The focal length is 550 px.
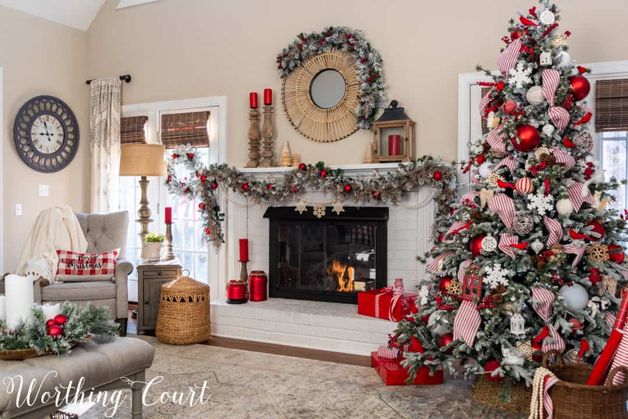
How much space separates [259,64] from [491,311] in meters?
3.09

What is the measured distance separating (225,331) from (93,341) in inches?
77.5

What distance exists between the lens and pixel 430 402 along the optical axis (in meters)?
3.01

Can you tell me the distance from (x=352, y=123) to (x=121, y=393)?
2663mm

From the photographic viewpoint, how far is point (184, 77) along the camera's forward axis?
528cm

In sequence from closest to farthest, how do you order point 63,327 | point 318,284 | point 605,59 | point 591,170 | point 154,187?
point 63,327
point 591,170
point 605,59
point 318,284
point 154,187

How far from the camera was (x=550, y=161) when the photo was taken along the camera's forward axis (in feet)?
9.65

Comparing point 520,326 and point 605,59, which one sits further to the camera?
point 605,59

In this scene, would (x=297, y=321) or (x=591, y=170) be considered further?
(x=297, y=321)

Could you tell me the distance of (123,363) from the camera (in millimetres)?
2514

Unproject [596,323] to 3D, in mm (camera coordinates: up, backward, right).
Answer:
(-599, -2891, 1479)

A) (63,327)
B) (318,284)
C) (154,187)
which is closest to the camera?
(63,327)

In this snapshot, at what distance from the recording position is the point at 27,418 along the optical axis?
7.07ft

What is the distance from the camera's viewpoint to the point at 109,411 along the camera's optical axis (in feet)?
9.43

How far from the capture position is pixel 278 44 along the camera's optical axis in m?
4.84

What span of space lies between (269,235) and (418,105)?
167cm

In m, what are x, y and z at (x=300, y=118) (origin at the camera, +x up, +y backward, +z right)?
(0.79, -4.78, -0.12)

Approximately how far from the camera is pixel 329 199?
461 cm

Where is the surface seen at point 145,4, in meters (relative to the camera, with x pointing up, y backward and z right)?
(2.03, -5.46, -1.67)

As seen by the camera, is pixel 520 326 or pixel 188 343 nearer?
pixel 520 326

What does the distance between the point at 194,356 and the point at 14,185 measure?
2645 mm

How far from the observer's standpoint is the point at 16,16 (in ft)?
17.0

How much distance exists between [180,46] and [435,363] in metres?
3.83
